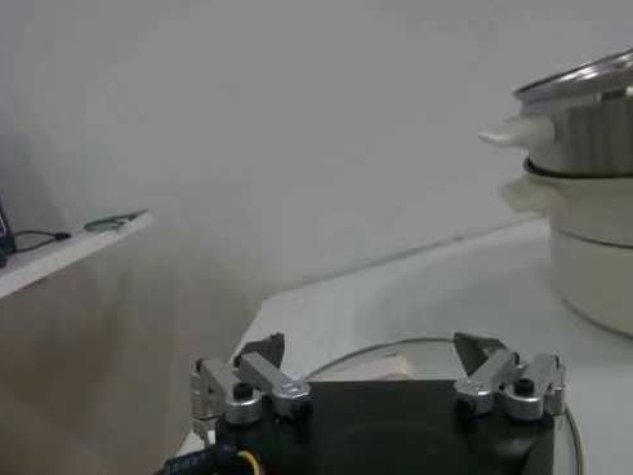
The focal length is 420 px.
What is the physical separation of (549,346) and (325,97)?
48.5 cm

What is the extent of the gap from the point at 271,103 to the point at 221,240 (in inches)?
10.00

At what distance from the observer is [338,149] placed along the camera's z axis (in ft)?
2.271

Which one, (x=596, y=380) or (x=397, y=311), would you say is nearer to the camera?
(x=596, y=380)

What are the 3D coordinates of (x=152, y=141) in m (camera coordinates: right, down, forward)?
(-0.276, -0.163, 0.740)

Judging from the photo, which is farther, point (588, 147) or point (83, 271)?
point (83, 271)

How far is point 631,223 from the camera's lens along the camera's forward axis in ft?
0.966

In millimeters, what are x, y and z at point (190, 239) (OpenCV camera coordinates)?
(-225, 4, 780)

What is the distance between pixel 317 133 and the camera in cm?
69.1

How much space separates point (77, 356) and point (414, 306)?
72.4cm

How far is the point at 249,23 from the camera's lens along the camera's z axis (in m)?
0.660

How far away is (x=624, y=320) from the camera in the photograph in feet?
1.066

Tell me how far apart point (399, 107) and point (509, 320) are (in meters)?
0.377

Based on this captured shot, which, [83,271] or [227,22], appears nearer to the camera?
[227,22]

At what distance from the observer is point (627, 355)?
12.63 inches

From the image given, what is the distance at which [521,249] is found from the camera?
57.7 centimetres

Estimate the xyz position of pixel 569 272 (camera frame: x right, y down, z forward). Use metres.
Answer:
(0.237, 0.033, 0.378)

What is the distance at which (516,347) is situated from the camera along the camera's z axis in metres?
0.383

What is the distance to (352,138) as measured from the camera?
684 millimetres

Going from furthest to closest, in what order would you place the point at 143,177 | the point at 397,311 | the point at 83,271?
the point at 83,271
the point at 143,177
the point at 397,311

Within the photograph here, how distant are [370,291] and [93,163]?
0.533 metres

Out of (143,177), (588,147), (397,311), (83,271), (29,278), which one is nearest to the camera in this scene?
(588,147)

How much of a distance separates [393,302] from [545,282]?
0.622ft
